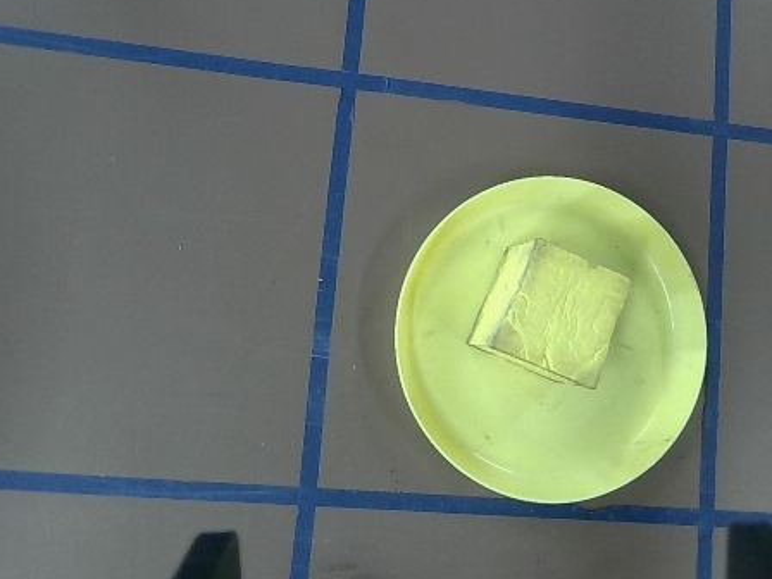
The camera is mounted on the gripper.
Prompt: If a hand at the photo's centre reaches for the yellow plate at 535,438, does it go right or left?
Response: Right

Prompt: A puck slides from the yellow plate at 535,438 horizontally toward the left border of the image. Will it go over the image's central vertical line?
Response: Yes

